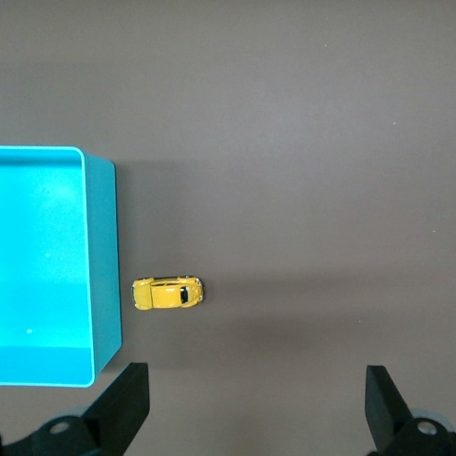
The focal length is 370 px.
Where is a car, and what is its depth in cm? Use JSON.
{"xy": [167, 294], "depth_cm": 55.2}
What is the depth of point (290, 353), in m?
0.596
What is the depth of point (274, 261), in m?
0.578
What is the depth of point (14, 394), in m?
0.617
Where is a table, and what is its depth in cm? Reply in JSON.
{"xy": [374, 171], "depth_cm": 55.7}
